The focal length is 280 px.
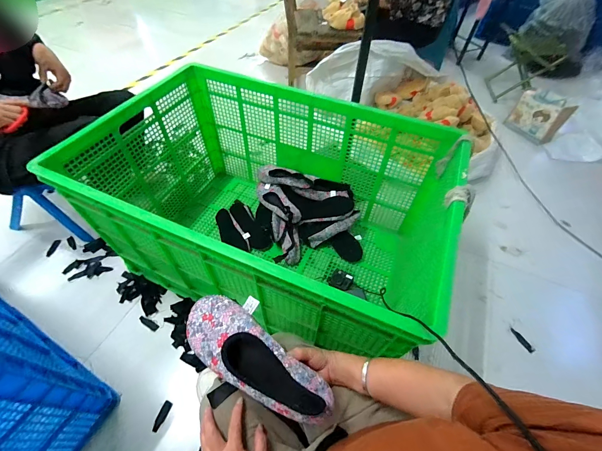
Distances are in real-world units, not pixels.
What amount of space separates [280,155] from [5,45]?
3.206 ft

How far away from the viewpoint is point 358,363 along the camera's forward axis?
48.4 cm

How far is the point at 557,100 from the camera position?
6.175 ft

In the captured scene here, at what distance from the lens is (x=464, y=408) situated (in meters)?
0.328

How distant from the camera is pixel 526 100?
6.195 feet

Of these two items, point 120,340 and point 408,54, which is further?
point 408,54

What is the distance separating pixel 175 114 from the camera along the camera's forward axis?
1170mm

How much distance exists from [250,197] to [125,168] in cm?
54.8

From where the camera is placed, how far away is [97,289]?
3.495 feet

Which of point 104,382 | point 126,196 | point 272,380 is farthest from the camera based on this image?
point 126,196

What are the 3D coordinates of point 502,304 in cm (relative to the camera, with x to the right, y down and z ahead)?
(76.9, 30.1, 108.7)

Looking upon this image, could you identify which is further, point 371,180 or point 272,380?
point 371,180

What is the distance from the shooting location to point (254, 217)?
4.242ft

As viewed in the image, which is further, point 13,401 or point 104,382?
point 104,382

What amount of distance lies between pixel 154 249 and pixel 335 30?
166.0 centimetres

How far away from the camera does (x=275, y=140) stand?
1.207m

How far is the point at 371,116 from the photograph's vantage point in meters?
0.960

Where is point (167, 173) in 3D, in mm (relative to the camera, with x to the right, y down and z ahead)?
(-547, -214, 1169)

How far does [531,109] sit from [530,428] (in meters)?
2.263

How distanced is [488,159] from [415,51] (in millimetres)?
879

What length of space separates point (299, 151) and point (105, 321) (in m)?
0.954

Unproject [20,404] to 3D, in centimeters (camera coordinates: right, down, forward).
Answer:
(-57.5, 36.8, 58.3)

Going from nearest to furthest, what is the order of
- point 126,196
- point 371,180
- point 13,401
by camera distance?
1. point 13,401
2. point 126,196
3. point 371,180
